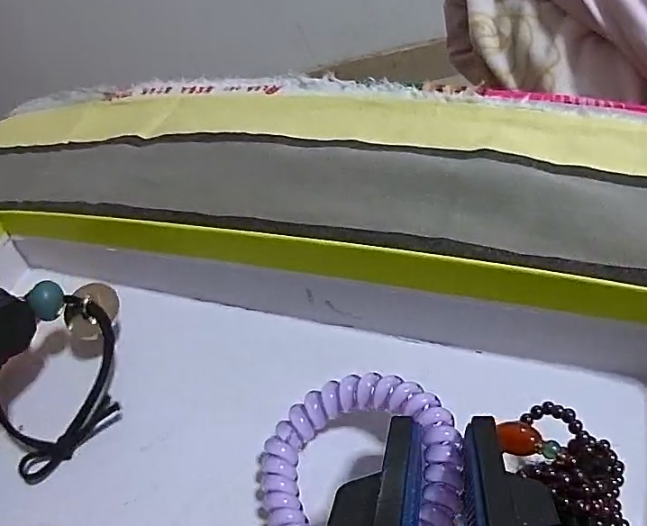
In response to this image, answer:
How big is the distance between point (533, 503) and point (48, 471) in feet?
0.48

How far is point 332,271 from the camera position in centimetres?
15.4

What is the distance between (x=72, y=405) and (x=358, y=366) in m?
0.10

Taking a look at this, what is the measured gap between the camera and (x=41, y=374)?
184 mm

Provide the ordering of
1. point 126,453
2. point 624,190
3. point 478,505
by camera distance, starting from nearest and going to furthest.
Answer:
point 478,505 → point 126,453 → point 624,190

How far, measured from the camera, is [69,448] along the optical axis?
157mm

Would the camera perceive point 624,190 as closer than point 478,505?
No

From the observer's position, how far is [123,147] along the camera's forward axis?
281mm

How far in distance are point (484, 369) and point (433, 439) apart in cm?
2.9

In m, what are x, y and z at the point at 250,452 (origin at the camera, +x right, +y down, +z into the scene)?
(-0.022, 0.051, 0.146)

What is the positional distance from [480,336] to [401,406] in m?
0.03

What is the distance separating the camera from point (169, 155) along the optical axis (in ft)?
0.86

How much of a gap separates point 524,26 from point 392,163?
0.969 ft

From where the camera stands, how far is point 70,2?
0.99 meters

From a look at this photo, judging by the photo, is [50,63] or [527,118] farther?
[50,63]

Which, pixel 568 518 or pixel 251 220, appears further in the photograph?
pixel 251 220

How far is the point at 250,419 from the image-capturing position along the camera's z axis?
15.3 centimetres

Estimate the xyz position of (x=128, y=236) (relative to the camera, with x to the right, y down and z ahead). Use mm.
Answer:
(-68, -10, 184)

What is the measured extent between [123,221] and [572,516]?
16.0 cm

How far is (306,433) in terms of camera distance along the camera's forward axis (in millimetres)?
140

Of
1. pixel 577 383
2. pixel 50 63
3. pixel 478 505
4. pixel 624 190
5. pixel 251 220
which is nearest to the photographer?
pixel 478 505

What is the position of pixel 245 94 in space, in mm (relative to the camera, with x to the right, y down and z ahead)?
(-43, -89, 283)

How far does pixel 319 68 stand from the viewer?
1.19 meters
